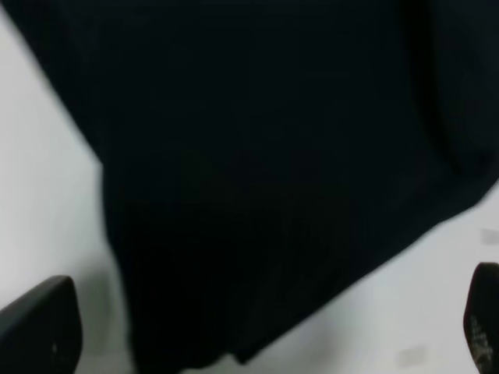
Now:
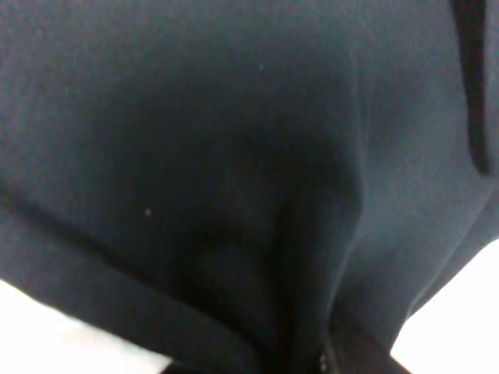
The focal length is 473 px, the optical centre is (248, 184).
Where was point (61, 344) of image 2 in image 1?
out of view
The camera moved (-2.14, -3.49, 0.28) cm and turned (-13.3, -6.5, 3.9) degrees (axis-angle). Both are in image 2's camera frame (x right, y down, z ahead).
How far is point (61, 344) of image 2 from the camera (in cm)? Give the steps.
Same point in image 1: out of view, so can't triangulate
Depth by eye ≈ 13.4 cm
